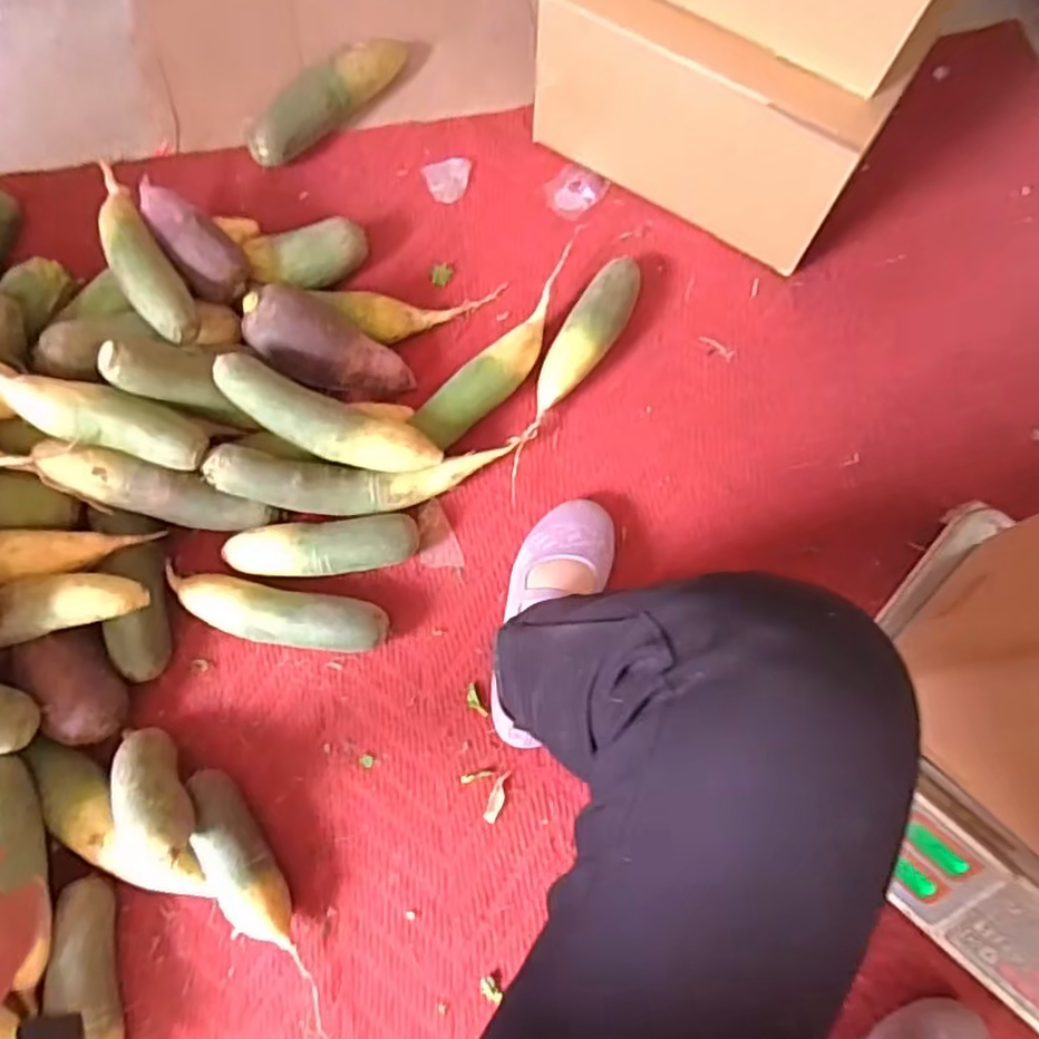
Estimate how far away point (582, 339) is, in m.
0.775
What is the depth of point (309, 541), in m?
0.706
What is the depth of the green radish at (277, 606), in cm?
71.5
